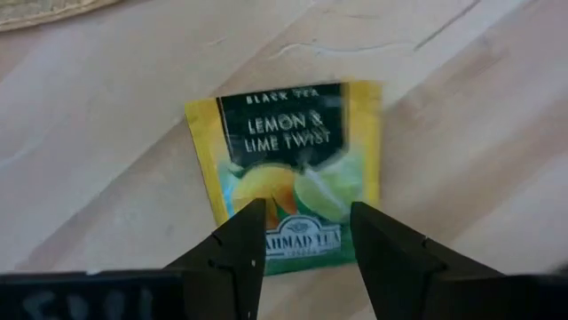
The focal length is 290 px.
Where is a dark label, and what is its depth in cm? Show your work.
Position in the image: (282, 124)
Endpoints: (225, 137), (342, 123)
Size in the image = sqrt((342 - 225)^2 + (137 - 123)^2) = 118 px
Physical size: about 4.2 cm
Distance = focal length * physical size / size in the image = 290 * 4.2 / 118 = 10.3 cm
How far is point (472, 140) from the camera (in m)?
0.121
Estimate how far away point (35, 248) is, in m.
0.109
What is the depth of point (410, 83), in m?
0.108
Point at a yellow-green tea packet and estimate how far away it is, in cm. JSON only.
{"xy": [287, 140], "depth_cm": 10.2}
